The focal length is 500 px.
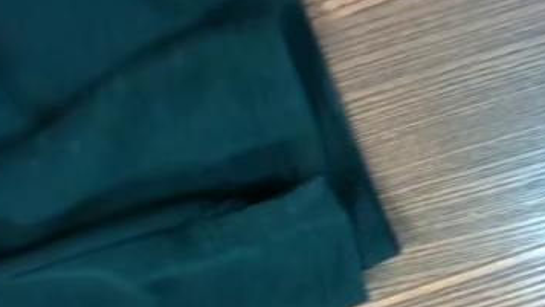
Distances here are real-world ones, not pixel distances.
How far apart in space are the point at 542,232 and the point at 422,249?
5.4 cm

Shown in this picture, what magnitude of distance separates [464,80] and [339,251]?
8.7cm

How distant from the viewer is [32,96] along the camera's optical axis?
20.7 cm

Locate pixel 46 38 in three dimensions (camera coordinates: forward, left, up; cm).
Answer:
(20.1, 8.3, 4.2)

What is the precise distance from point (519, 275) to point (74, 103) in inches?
7.95

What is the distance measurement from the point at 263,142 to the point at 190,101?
3.2 cm

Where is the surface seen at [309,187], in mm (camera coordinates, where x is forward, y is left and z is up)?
(204, -16, -14)

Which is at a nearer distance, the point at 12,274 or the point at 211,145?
the point at 211,145

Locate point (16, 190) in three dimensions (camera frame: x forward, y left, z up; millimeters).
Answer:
(218, 104, -16)

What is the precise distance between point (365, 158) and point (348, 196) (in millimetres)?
18

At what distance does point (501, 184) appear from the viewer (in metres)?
0.198

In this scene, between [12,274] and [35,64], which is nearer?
[35,64]

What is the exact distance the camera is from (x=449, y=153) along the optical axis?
0.197 m

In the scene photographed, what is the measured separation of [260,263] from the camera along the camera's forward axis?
0.704 feet

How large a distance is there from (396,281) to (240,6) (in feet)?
0.432

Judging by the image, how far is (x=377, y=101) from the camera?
0.195 m

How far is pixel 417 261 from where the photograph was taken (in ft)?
0.691

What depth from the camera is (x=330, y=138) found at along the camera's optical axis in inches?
7.87

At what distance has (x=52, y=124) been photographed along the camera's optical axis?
210 millimetres

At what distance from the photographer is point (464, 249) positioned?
0.680 ft
